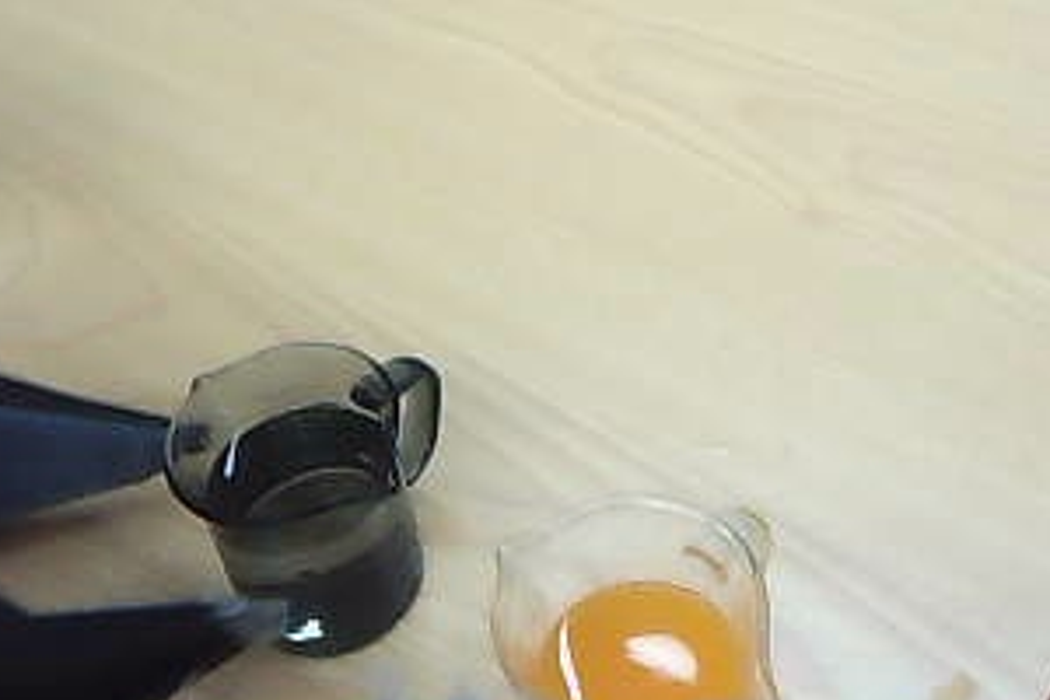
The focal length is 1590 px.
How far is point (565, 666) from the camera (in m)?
0.355
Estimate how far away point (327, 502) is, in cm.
39.8
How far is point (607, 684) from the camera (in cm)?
35.2
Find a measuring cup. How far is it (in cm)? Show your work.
Pixel: (635, 607)
Opposite edges: (508, 681), (766, 670)
Span in the image = √((766 - 508)² + (681 - 670)²) = 258 px
Actual span ≈ 5.8 cm
Depth = focal length · actual span / span in the image = 1590 · 5.8 / 258 = 35.7 cm
